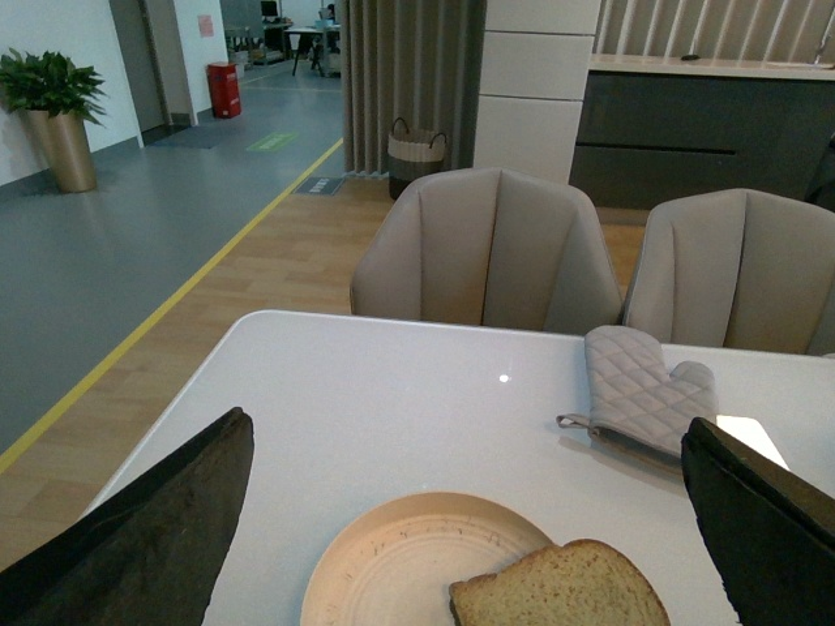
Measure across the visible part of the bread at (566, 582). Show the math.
Actual span ≈ 14.2 cm
Opposite edges: (457, 582), (647, 582)
Apparent span = 647 - 457 = 190 px
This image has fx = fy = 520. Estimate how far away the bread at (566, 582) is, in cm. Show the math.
Distance from the camera = focal length × actual span / apparent span = 520 × 14.2 / 190 = 38.9 cm
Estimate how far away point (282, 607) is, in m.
0.42
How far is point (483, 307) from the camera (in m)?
1.00
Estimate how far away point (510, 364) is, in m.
0.72
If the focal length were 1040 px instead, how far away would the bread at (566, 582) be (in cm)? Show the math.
Distance from the camera = focal length × actual span / apparent span = 1040 × 14.2 / 190 = 77.7 cm
